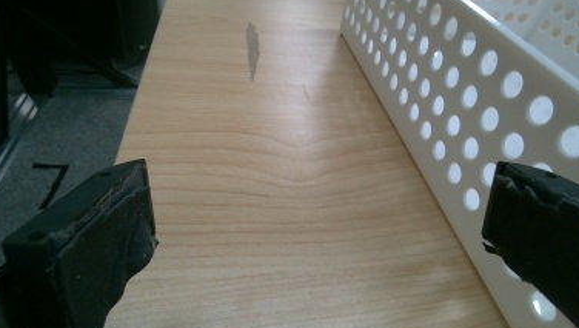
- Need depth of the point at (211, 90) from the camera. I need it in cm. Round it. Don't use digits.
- twenty-one centimetres
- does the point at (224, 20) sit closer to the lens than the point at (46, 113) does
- yes
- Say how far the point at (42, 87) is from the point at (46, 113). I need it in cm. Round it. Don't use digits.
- fourteen centimetres
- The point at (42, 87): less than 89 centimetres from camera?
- no
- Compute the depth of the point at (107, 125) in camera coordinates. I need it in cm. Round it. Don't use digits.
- one hundred eight centimetres
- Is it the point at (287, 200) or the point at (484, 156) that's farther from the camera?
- the point at (287, 200)
